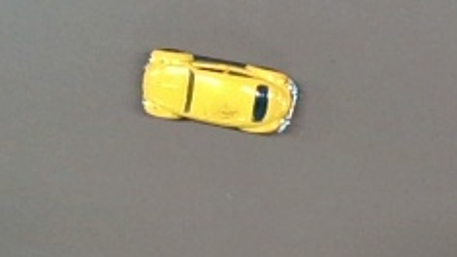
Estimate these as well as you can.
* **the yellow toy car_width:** 4.3 centimetres
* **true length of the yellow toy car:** 10.7 centimetres
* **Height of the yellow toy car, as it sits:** 3.8 centimetres
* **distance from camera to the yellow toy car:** 51.8 centimetres
